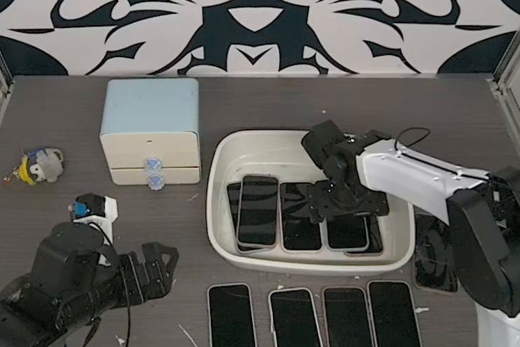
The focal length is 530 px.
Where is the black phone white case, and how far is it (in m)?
(346, 309), 0.904 m
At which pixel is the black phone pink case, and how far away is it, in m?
(230, 305), 0.885 m
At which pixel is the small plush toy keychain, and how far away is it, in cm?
(43, 166), 101.7 cm
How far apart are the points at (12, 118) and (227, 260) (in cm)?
62.6
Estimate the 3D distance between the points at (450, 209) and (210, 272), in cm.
48.1
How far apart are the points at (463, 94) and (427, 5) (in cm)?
23.8
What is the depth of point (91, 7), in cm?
112.3
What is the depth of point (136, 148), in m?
0.952
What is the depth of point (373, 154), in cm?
70.1
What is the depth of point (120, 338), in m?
0.860
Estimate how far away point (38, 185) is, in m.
1.023
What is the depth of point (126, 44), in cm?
119.0
